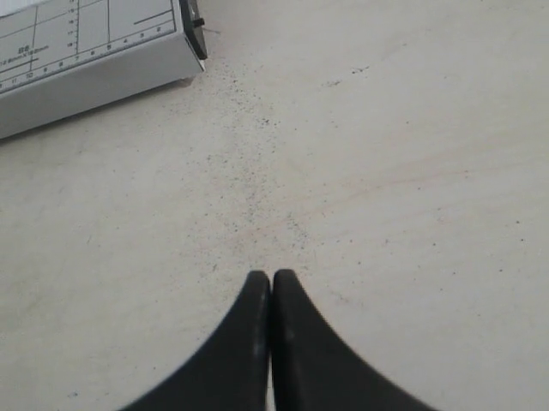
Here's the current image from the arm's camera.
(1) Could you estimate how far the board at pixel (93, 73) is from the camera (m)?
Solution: 0.241 m.
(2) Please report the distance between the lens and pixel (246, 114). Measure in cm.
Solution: 24.2 cm.
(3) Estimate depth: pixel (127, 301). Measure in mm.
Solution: 208 mm.
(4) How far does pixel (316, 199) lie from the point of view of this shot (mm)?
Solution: 207 mm.
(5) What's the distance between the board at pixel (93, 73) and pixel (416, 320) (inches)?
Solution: 8.3 in.
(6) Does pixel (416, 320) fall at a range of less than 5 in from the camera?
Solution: No.
